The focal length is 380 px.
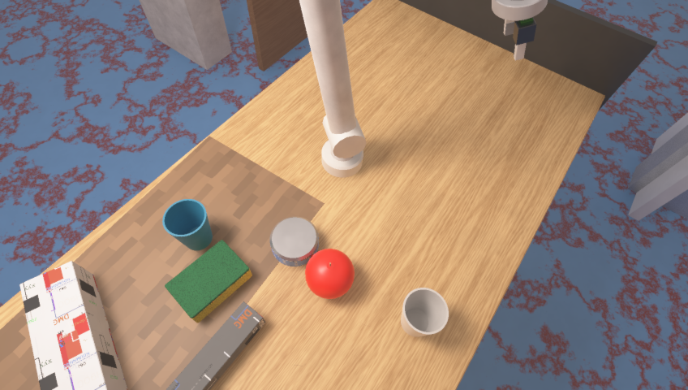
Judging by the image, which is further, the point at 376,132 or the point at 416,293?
the point at 376,132

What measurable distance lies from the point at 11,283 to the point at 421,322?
1.53 meters

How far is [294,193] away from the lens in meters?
0.75

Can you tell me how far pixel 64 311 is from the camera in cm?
55.2

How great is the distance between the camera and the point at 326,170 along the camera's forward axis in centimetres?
77.2

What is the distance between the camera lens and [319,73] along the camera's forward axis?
562 millimetres

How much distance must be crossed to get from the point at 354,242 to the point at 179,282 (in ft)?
0.99

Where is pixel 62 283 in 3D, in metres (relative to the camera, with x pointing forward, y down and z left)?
(0.572, 0.132, 0.422)

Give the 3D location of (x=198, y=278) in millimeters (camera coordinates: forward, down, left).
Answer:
(616, 134, 235)

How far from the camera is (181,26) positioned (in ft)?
5.97

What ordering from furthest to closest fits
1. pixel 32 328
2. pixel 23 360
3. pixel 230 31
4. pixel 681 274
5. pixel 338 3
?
pixel 230 31 → pixel 681 274 → pixel 23 360 → pixel 32 328 → pixel 338 3

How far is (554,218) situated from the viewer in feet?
5.33

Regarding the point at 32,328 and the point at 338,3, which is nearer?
the point at 338,3

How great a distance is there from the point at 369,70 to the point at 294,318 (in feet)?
2.01

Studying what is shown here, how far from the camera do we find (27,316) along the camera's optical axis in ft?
1.79

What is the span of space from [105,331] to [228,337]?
0.19m

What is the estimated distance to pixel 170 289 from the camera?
1.983 ft
